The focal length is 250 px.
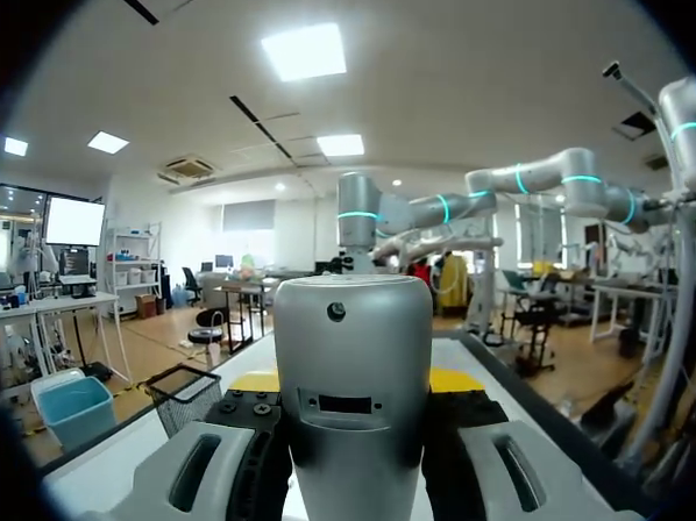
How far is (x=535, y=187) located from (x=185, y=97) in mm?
2867

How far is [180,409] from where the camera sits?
178 mm

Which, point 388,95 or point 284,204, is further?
point 284,204

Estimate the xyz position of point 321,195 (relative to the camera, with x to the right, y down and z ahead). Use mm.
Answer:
(-554, -1350, 5028)

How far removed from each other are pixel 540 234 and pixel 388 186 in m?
3.22

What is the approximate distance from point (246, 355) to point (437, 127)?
3072 millimetres

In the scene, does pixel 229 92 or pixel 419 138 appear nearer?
pixel 229 92

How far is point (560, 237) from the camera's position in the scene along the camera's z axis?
3.56m

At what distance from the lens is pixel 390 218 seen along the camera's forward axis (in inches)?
25.10

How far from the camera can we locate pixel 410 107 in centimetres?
223.2

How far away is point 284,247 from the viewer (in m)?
5.01

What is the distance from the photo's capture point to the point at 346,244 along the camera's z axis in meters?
0.60

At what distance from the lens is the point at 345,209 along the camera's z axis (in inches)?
23.54

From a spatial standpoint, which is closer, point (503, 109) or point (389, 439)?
point (389, 439)

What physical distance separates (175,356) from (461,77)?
3916mm

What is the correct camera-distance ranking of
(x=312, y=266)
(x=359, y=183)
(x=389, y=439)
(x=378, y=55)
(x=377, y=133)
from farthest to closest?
(x=312, y=266), (x=377, y=133), (x=378, y=55), (x=359, y=183), (x=389, y=439)

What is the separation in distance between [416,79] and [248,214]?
14.347 feet

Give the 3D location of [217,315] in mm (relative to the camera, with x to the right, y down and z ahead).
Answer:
(-982, 408, 1627)

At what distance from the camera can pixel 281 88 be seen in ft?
6.24

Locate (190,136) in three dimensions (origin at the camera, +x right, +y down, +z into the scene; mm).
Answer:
(-2111, -1637, 2474)

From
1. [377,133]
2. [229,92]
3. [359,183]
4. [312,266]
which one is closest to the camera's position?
[359,183]

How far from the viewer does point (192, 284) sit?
456.3 centimetres

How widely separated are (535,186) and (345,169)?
3.76 meters
